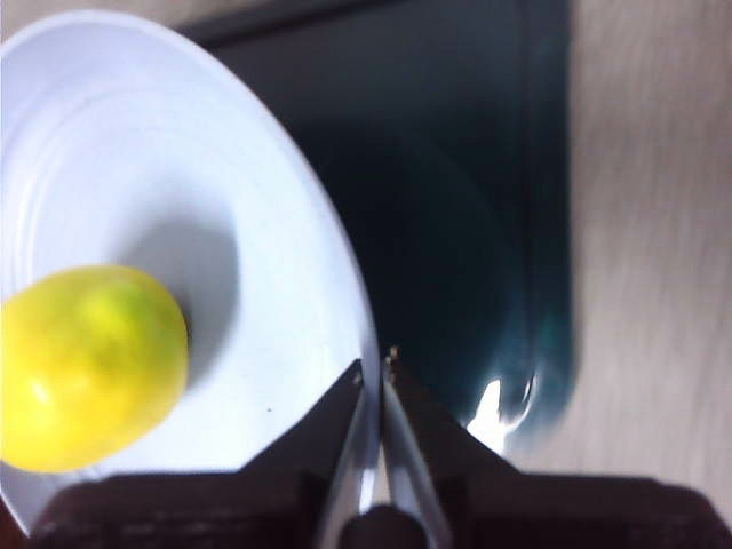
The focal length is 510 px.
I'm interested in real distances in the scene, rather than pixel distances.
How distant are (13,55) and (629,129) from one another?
0.189m

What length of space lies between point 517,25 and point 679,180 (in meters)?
0.070

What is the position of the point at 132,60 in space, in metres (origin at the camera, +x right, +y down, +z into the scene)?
(-0.070, -0.062, 0.150)

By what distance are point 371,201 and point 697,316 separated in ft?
0.369

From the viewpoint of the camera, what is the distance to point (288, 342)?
162 millimetres

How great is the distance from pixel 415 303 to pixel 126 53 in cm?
12.1

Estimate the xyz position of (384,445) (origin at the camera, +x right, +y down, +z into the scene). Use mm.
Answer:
(2, 40, 119)

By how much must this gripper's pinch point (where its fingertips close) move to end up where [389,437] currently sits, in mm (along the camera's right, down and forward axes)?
(2, 6, -11)

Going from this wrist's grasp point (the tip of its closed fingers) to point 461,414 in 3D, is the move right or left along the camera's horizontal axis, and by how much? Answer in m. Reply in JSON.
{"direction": "right", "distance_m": 0.030}

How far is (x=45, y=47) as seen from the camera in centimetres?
15.1

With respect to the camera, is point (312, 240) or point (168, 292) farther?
point (168, 292)

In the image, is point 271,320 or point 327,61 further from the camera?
point 327,61

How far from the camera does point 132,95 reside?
0.158 meters

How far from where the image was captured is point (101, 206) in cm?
18.2

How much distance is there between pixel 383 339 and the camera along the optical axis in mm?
197

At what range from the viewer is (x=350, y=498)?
0.320 ft

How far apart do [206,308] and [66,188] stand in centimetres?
6.7

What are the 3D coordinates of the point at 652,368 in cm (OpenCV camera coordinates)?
(8.7, 3.0, 16.4)

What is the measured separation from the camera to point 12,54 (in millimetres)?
153

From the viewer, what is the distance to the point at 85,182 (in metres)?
0.180

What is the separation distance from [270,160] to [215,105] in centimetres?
2.2

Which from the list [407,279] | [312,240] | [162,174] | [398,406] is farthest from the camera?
[407,279]

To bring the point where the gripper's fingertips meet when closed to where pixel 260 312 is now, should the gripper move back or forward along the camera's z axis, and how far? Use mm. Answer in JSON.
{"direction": "forward", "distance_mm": 43}

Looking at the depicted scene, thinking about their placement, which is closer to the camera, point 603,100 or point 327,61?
point 603,100

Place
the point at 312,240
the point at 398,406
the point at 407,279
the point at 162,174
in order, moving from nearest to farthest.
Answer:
1. the point at 398,406
2. the point at 312,240
3. the point at 162,174
4. the point at 407,279

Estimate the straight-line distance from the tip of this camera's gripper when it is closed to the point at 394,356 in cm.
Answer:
6.6

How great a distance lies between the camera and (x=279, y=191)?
149 mm
